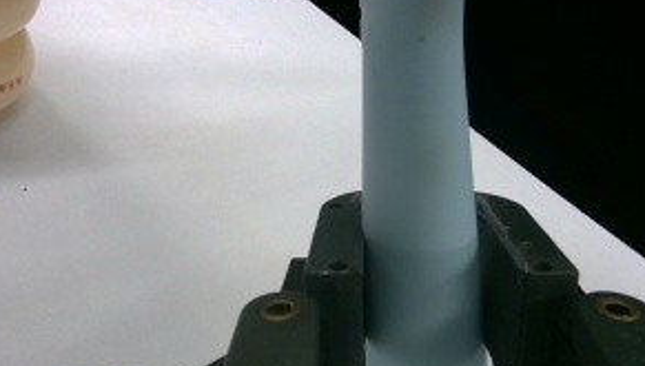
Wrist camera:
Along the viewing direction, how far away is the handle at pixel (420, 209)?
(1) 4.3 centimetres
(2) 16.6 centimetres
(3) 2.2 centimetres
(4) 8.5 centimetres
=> (4) 8.5 centimetres
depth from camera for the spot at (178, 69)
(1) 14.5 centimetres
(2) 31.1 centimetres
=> (2) 31.1 centimetres
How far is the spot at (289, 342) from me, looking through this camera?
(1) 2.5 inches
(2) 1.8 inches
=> (1) 2.5 inches
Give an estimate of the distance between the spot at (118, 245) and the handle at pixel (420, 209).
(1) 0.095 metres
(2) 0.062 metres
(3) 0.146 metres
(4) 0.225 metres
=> (3) 0.146 metres
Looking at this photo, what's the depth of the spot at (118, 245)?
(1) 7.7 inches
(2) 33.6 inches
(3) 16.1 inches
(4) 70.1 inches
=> (1) 7.7 inches
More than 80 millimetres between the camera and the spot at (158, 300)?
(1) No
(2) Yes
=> (2) Yes
